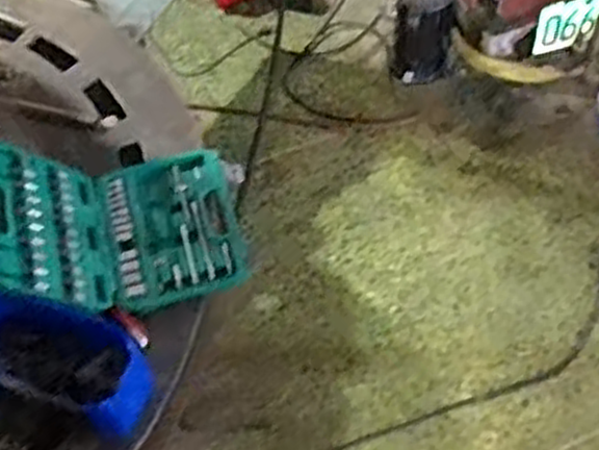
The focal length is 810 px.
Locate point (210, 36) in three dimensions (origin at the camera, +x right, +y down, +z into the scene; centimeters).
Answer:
(-22.7, -48.0, 207.1)

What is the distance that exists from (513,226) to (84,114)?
918 millimetres

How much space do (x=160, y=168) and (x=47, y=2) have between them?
16.32 inches

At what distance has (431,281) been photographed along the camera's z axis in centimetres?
165.3

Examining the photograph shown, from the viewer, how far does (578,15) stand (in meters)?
1.819

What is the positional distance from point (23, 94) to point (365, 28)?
974 millimetres

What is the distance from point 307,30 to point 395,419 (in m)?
0.974

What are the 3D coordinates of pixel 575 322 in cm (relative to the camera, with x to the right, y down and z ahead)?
(54.7, 19.3, 161.0)

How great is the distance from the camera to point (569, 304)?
1624 millimetres

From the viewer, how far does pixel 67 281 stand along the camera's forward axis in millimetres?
1061

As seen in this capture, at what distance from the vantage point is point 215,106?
6.400 feet

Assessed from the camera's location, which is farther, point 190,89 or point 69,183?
point 190,89

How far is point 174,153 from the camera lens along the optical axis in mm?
1265

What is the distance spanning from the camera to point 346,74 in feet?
6.384

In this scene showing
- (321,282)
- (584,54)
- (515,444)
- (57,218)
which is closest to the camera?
(57,218)

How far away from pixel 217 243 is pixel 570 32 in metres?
1.121

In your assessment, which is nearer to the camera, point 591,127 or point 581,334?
point 581,334

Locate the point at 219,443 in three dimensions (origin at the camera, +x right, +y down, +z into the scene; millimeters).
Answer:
(-147, 402, 1491)

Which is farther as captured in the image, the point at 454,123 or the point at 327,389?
the point at 454,123

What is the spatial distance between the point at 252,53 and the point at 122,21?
1.780 ft

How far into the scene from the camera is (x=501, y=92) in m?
1.900

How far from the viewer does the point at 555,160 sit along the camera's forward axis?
1803 mm

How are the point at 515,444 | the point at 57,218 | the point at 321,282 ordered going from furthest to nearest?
the point at 321,282, the point at 515,444, the point at 57,218
